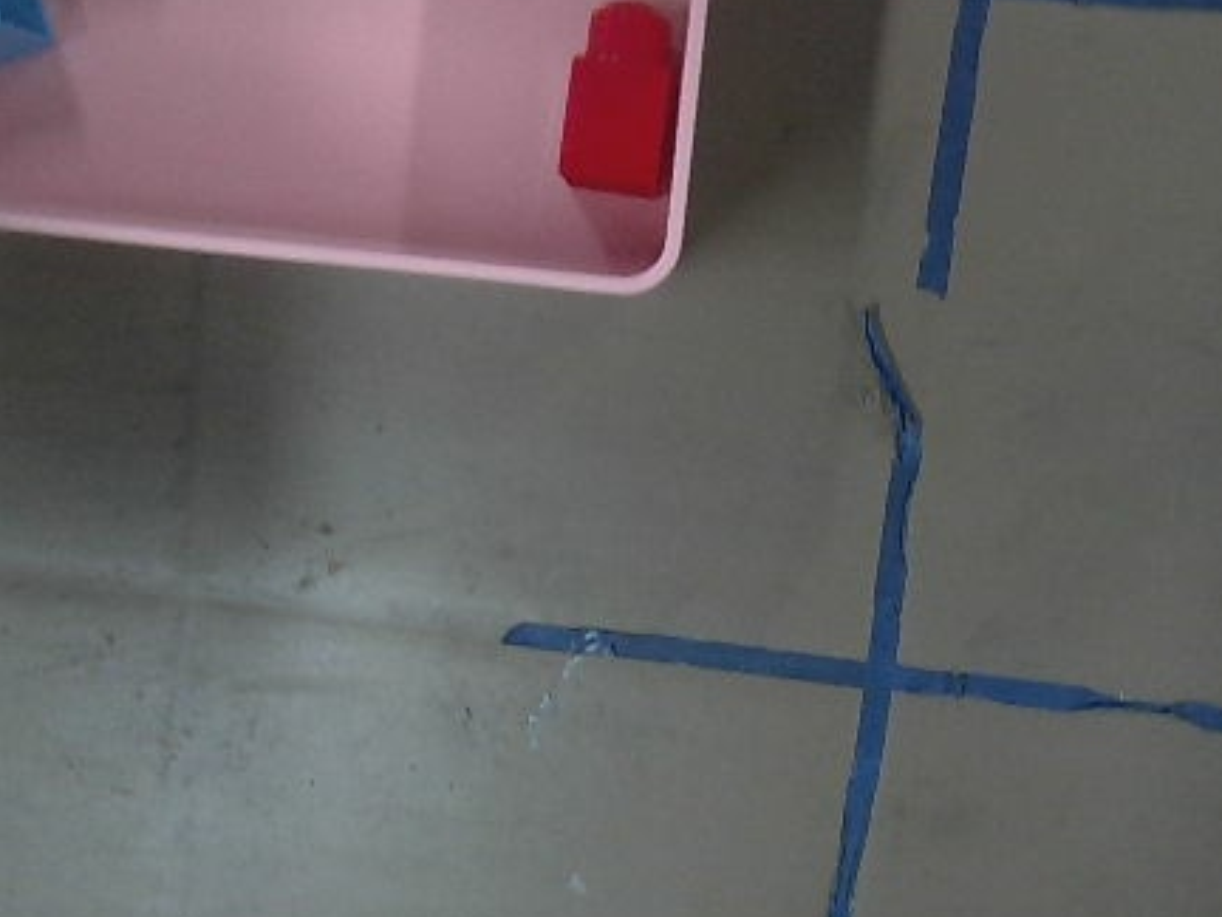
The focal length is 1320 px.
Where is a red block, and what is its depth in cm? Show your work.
Location: (623, 86)
Endpoints: (612, 190), (635, 4)
Apparent size = sqrt((635 - 612)^2 + (190 - 4)^2) = 187 px
Real size ≈ 5.9 cm
Distance from the camera = focal length * real size / apparent size = 1320 * 5.9 / 187 = 41.6 cm
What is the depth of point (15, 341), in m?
0.466
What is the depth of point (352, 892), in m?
0.487
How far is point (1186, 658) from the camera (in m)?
0.457
